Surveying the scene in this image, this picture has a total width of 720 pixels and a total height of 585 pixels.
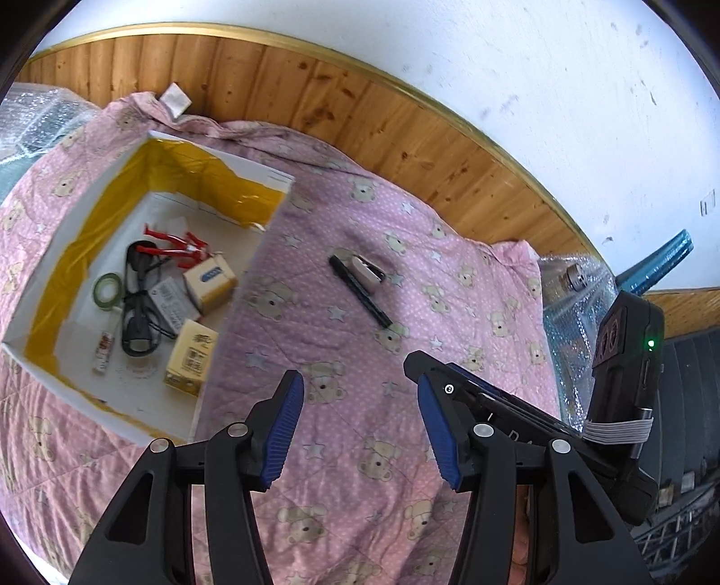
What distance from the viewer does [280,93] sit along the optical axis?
34.9cm

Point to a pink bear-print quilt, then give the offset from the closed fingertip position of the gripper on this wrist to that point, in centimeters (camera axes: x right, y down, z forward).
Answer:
(360, 324), offset (0.2, -0.6, 25.7)

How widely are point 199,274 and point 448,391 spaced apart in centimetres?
26.9

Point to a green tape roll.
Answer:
[108, 288]

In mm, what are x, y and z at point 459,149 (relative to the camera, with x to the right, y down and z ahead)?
(180, -279, 416)

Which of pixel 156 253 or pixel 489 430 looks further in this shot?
pixel 156 253

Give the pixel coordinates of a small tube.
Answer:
[103,353]

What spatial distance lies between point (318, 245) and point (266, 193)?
12.6 cm

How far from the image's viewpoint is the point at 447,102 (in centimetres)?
34.7

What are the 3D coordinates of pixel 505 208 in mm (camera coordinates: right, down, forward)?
(314, -207, 512)

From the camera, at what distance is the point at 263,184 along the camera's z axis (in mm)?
297

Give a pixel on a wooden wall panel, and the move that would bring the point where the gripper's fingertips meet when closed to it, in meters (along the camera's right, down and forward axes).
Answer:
(315,90), offset (-0.071, -0.383, 0.216)

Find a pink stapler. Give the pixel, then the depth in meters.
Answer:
(369, 273), 0.409 meters

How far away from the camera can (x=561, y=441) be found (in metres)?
0.06

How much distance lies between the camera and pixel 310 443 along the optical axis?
288mm

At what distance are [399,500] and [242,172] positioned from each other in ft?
1.51

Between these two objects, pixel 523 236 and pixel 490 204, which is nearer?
pixel 490 204

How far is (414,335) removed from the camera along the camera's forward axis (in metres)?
0.42

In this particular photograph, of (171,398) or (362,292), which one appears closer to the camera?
(171,398)

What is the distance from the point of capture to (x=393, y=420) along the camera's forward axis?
1.134ft

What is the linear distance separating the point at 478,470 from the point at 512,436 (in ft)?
0.14

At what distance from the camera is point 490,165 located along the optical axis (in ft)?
1.42

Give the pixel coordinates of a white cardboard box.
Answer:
(30,290)
